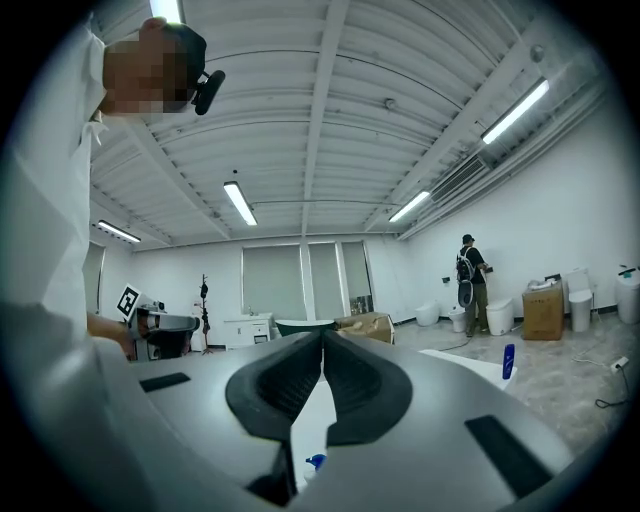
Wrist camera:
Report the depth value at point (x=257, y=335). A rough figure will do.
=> About 2.9 meters
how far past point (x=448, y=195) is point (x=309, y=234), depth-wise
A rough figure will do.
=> About 1.6 meters
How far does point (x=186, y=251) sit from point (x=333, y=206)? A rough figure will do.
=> About 4.2 meters
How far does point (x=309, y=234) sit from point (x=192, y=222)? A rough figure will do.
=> About 2.9 meters
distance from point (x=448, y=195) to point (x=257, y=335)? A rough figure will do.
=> About 4.9 meters
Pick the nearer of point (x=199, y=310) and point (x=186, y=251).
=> Point (x=199, y=310)
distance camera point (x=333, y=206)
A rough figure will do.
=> About 3.2 meters
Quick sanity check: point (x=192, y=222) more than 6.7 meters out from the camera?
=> Nope
